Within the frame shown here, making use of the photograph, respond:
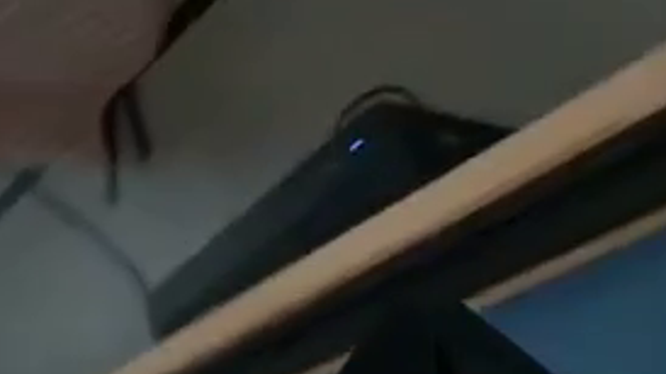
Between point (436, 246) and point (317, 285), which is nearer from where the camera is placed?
point (436, 246)

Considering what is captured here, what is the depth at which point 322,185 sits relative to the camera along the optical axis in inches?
28.69

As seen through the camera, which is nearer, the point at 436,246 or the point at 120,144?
the point at 436,246

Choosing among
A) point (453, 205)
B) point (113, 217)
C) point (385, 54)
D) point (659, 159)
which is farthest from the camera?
point (113, 217)

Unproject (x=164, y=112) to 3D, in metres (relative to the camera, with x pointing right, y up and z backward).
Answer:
(-0.365, 0.161, -1.738)

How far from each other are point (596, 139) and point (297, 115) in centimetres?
123.5

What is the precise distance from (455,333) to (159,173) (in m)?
1.70

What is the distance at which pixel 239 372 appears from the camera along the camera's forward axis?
0.32 m

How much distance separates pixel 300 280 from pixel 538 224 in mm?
102

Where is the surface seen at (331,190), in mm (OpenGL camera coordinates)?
(0, -3, -720)

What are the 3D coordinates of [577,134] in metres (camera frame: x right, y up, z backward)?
(0.069, 0.015, -0.222)

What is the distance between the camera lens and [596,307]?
22.1cm

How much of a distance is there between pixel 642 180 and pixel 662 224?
0.01 m

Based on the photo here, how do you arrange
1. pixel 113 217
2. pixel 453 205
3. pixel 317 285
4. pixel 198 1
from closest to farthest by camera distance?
pixel 453 205
pixel 317 285
pixel 198 1
pixel 113 217

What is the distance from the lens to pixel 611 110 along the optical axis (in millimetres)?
216

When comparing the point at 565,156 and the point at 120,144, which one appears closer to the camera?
the point at 565,156

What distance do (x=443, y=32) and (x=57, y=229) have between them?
1.37 metres

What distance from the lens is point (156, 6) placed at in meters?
1.71

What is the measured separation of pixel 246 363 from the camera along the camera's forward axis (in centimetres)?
31.2

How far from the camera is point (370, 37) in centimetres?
132.3

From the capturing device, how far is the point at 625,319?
8.46 inches

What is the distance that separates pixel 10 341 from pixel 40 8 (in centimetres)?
114.1

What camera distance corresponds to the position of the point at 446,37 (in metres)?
1.22
